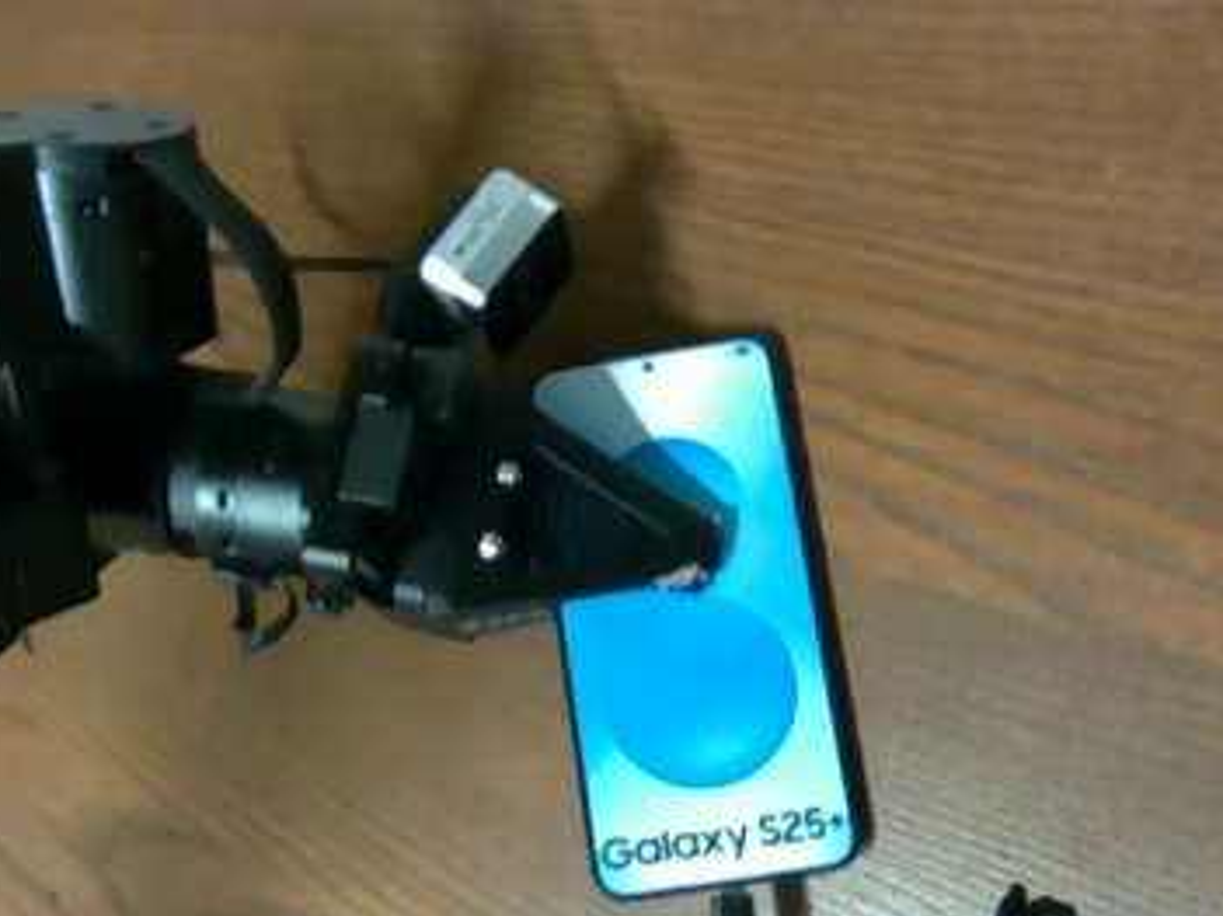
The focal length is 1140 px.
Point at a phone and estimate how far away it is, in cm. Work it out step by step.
Position in the image: (705, 691)
Endpoints: (650, 356), (738, 882)
Apparent span = √((738 - 650)² + (882 - 356)²) = 533 px
Physical span ≈ 15.7 cm
Distance = focal length × physical span / apparent span = 1140 × 15.7 / 533 = 33.6 cm
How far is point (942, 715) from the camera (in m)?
0.31
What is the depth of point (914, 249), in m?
0.32
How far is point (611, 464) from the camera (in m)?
0.31
